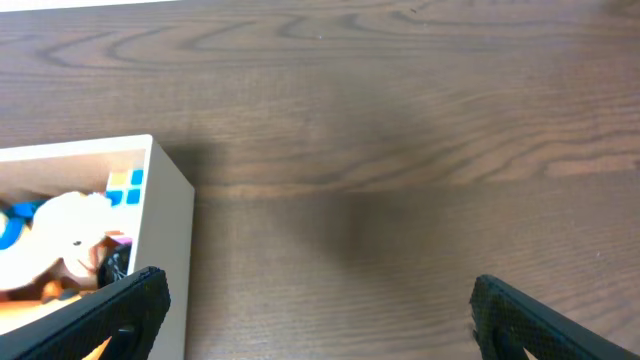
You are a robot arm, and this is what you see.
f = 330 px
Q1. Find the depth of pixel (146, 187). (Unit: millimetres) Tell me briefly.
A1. Looks like 241 mm.

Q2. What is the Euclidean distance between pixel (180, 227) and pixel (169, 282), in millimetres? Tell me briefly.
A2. 53 mm

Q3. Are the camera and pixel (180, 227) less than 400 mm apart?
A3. Yes.

